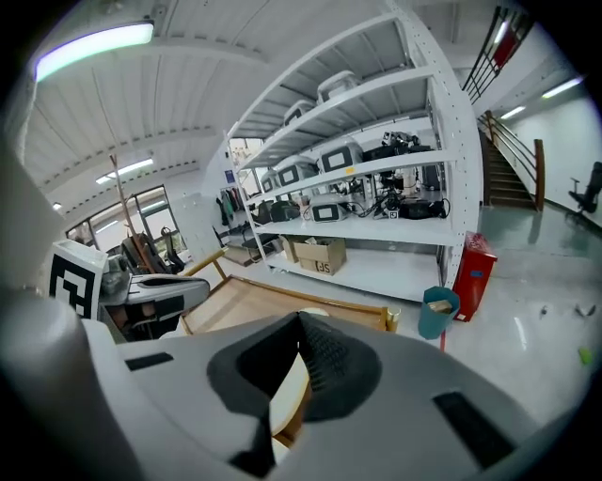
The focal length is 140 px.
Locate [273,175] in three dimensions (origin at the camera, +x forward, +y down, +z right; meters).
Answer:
(1.471, -0.766, -0.290)

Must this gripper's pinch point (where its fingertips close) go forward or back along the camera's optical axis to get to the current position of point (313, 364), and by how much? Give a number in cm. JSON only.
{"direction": "back", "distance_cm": 2.2}

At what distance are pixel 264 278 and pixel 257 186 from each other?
4552mm

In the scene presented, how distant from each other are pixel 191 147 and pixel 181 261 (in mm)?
2633

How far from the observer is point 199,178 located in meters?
3.506

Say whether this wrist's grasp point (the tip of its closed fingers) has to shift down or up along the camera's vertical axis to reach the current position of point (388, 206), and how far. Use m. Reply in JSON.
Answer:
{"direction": "up", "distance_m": 0.327}

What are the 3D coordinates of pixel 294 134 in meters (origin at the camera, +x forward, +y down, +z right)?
(0.989, -0.891, -0.037)

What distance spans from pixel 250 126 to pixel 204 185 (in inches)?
131.25

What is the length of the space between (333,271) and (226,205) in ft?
12.944

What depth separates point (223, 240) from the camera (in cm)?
416.7

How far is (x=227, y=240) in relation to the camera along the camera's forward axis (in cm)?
424.5

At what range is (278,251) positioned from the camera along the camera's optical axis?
261.5 cm

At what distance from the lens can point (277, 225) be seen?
1597 millimetres

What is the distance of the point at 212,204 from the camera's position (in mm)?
3840

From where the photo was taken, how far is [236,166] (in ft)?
4.841

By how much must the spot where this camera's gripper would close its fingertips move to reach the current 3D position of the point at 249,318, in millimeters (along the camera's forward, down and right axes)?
(258, 159, -134)

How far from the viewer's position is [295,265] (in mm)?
1585

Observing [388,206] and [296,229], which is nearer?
[388,206]

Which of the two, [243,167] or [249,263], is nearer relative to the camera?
[243,167]

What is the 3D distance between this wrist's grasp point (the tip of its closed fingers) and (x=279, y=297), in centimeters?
33.1

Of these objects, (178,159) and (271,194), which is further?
(178,159)

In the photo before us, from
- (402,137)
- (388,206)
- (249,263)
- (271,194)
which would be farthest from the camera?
(249,263)

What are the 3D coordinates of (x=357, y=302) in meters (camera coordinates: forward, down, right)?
(1.104, 0.489, 0.493)

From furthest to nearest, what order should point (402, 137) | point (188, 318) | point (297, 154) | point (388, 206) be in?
point (297, 154), point (388, 206), point (402, 137), point (188, 318)

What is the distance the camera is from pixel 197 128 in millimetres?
1961

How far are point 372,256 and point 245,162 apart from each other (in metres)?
1.623

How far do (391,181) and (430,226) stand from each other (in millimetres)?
4196
